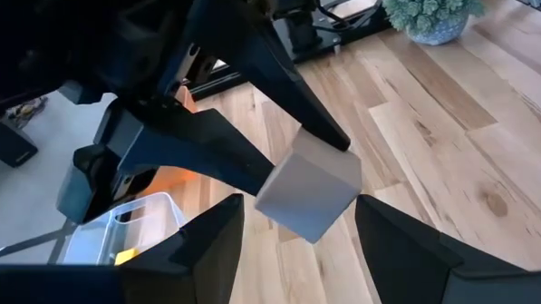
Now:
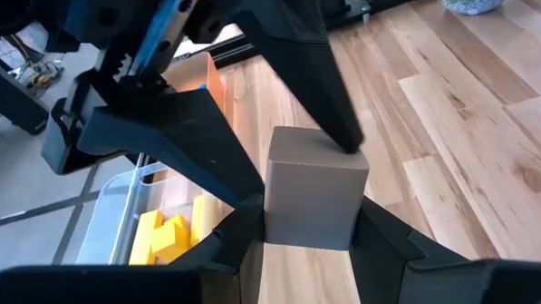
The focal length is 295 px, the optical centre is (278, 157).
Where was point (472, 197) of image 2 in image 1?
[440, 224]
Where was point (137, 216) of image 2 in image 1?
[113, 255]
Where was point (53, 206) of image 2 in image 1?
[33, 241]
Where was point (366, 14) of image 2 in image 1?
[337, 46]
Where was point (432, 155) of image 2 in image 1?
[402, 183]
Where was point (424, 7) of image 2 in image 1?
[391, 38]
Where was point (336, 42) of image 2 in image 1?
[310, 72]
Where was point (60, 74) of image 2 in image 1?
[43, 104]
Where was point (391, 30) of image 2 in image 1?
[360, 60]
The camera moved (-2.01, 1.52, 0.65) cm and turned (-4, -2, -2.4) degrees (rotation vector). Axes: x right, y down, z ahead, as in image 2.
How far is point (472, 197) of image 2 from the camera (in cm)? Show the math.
In image 1: (440, 224)
Lens distortion: small
With the camera's turn undone = (440, 224) rotated by (4, 2, 2.4) degrees = (449, 211)
Parallax in x = 449 − 472 = -23 px
Pixels from centre = 449 − 278 = 171 px
Depth = (focal length × move right − pixels from centre × move ahead) / parallax = (295 × (-2.01) − 171 × 0.65) / (-23) = (-592.95 − 111.15) / (-23) = -704.1 / (-23) = 30.6 cm
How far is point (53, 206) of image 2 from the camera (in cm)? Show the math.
In image 1: (33, 241)
Lens distortion: small
With the camera's turn undone = (33, 241) rotated by (4, 2, 2.4) degrees = (51, 208)
Parallax in x = 51 − 53 = -2 px, too small to triangulate
Estimated depth ≈ 206.5 cm
